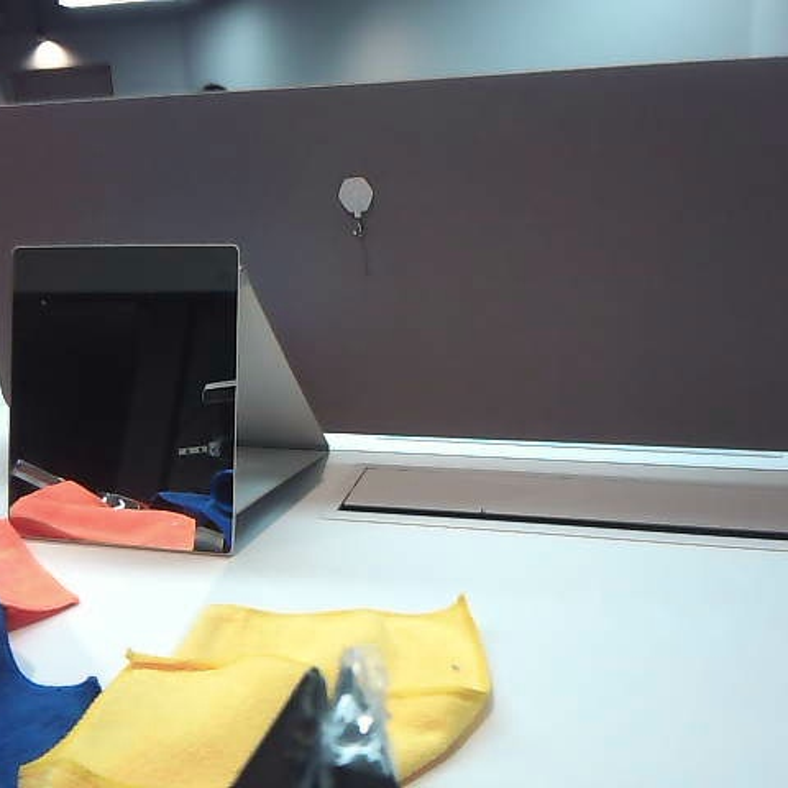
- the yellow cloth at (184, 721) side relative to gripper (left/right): left
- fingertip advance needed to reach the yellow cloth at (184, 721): 154 mm
